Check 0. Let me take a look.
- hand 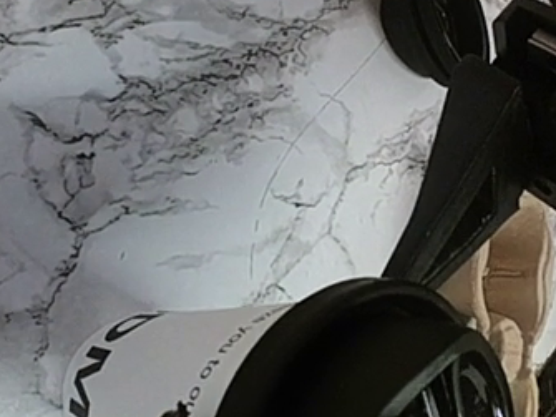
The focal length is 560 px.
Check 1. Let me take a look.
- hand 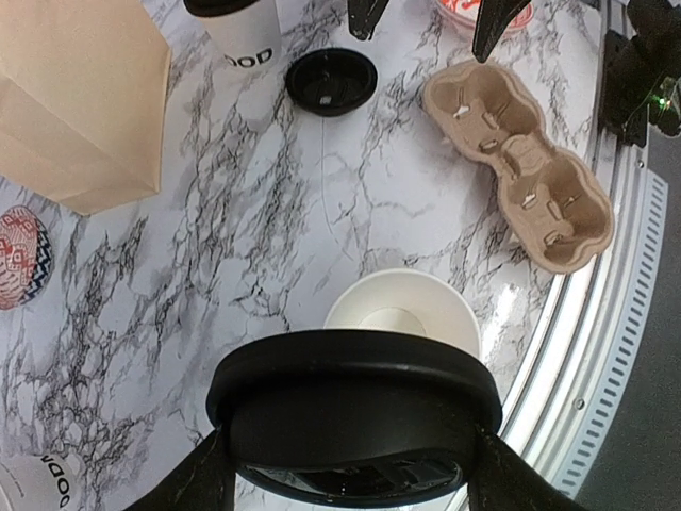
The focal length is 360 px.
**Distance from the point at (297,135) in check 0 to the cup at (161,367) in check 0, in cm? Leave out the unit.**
14.7

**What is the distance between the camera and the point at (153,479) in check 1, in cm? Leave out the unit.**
27.6

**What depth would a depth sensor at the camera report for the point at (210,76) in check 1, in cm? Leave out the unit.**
35.6

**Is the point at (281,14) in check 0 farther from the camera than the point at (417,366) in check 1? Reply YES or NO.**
YES

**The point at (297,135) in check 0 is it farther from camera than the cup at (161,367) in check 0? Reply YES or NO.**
YES

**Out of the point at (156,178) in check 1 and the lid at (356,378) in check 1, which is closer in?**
lid at (356,378) in check 1

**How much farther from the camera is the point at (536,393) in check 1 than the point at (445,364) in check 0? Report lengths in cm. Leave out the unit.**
18.0

